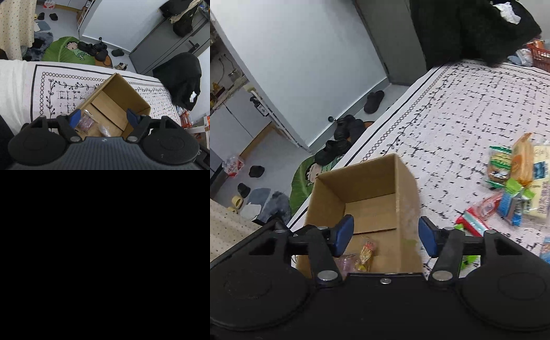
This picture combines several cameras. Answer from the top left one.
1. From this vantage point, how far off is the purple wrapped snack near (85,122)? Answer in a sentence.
The distance from the camera to the purple wrapped snack near (85,122) is 21.7 cm.
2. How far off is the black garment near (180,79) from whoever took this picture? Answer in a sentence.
The z-distance from the camera to the black garment near (180,79) is 51.4 cm.
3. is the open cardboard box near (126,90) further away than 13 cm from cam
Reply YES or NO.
YES
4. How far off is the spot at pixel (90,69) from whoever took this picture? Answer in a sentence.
The spot at pixel (90,69) appears at a camera distance of 35.4 cm.
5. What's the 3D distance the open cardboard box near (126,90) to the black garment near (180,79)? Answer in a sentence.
Measured in 3D, the distance from the open cardboard box near (126,90) to the black garment near (180,79) is 51.0 cm.
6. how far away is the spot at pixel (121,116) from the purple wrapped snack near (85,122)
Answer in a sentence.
A string stretched from the purple wrapped snack near (85,122) to the spot at pixel (121,116) would measure 13.8 cm.
